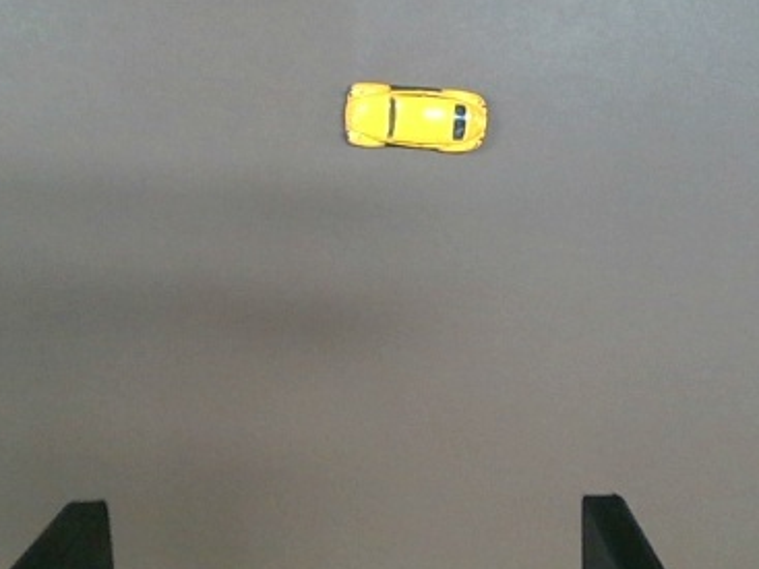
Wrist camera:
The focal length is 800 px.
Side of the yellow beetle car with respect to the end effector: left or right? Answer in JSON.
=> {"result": "right"}
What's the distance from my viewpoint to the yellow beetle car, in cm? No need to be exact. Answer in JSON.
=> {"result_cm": 57}
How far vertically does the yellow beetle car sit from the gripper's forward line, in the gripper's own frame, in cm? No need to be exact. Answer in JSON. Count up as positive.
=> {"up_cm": 8}
